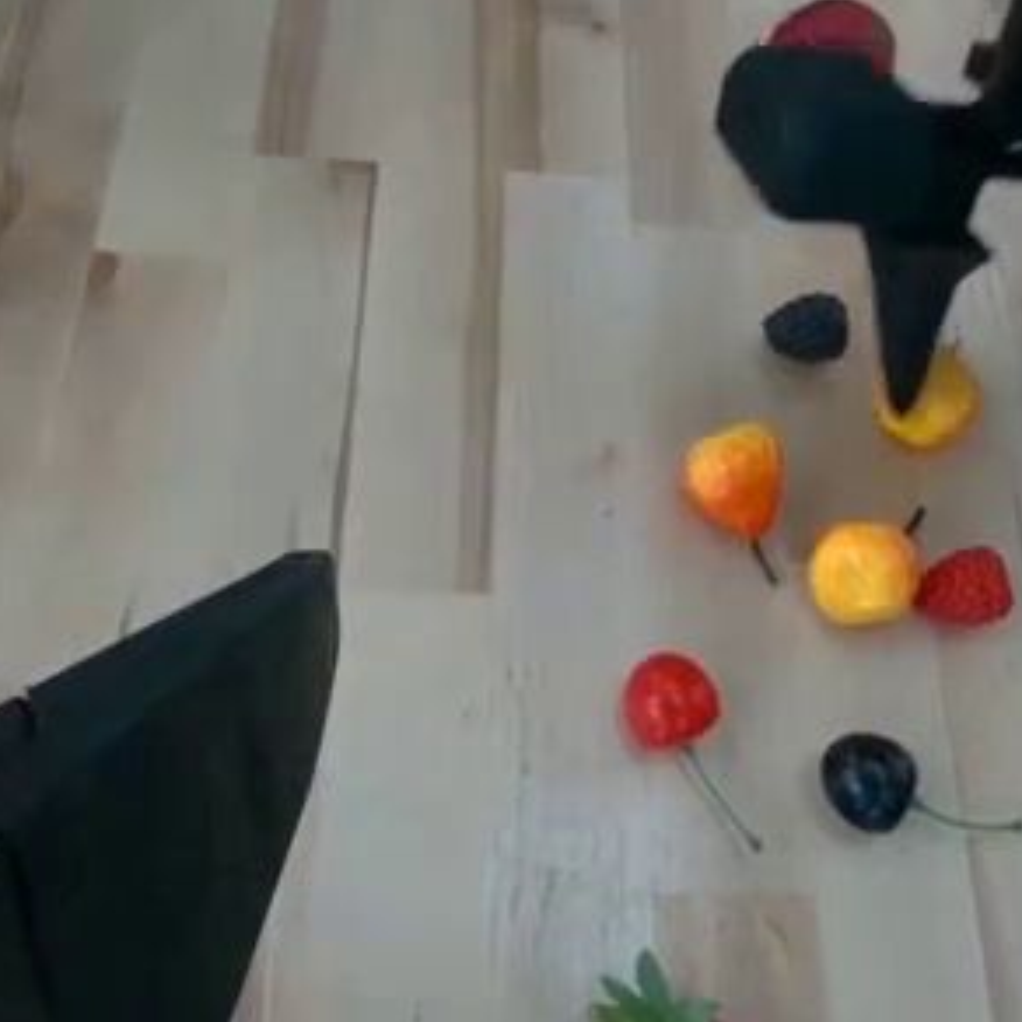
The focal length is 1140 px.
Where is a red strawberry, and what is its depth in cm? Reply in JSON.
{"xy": [967, 582], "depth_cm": 32.5}
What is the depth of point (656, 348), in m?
0.371
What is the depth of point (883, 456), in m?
0.362
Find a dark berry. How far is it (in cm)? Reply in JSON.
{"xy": [806, 330], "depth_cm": 36.2}
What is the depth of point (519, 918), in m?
0.285
